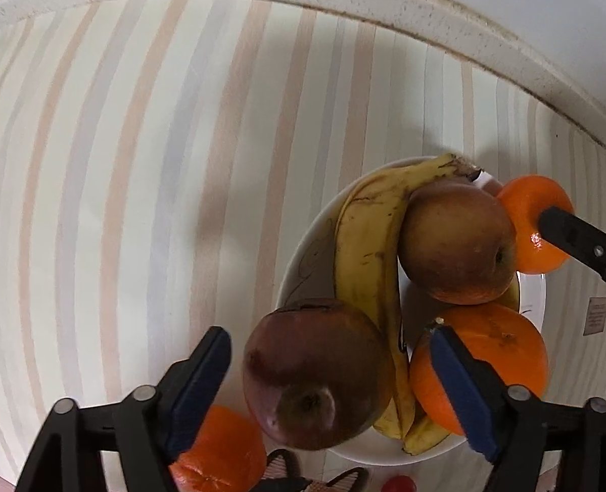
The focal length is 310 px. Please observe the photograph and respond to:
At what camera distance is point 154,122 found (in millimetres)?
169

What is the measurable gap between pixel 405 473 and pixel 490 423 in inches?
8.65

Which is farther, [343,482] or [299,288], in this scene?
[343,482]

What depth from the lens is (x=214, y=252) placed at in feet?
0.59

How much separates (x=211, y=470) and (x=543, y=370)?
187mm

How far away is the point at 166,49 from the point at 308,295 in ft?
0.62

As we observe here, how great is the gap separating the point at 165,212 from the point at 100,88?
106 millimetres

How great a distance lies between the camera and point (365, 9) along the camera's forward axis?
18.0cm

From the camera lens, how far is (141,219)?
17.0 centimetres

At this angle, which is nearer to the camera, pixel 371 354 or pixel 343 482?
pixel 371 354

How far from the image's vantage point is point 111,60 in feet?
0.52

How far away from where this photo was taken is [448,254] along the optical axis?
0.13m

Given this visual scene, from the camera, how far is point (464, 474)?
0.22 m

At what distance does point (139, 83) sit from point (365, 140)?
159 millimetres

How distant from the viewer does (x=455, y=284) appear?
12.9 cm

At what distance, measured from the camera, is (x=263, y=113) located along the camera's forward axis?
181 millimetres

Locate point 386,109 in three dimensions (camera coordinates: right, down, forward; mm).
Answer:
(57, -96, 196)

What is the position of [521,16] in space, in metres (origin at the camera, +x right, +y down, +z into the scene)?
(0.163, -0.180, 0.143)

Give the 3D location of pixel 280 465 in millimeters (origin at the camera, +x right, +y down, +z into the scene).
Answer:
(-20, 163, 188)

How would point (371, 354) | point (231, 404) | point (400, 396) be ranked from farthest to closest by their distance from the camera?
1. point (231, 404)
2. point (400, 396)
3. point (371, 354)

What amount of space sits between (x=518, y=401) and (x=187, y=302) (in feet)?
0.56

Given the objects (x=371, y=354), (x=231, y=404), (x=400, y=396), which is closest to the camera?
(x=371, y=354)

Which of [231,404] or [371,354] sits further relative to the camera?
[231,404]
